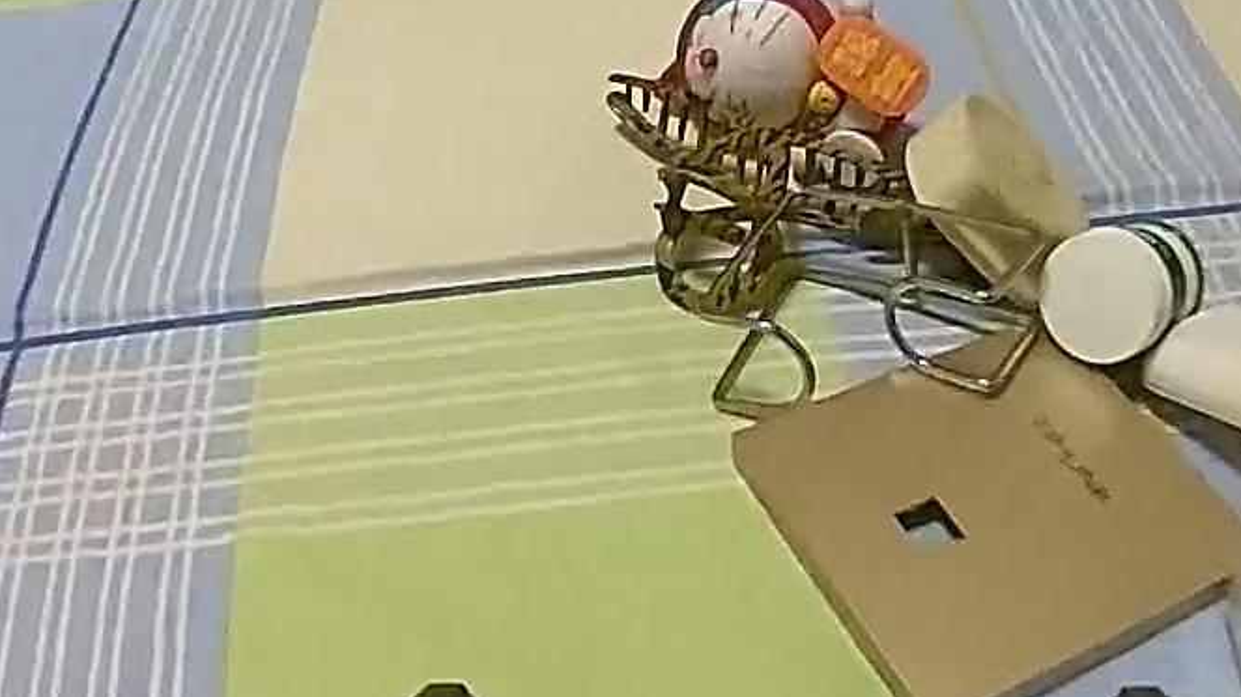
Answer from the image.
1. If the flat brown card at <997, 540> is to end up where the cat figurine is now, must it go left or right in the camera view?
left
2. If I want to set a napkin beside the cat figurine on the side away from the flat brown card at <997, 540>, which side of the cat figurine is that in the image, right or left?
left
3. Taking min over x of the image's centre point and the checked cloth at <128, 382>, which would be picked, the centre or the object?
the object
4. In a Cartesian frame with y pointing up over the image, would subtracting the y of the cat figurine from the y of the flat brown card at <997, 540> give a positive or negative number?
negative
